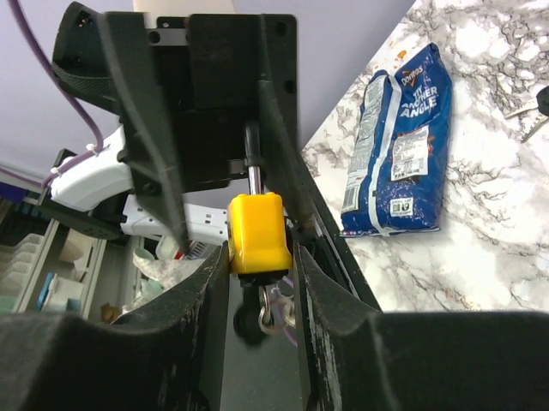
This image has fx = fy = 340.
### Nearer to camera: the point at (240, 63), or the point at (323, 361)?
The point at (323, 361)

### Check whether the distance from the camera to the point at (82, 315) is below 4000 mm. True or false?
True

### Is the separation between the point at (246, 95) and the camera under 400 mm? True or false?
True

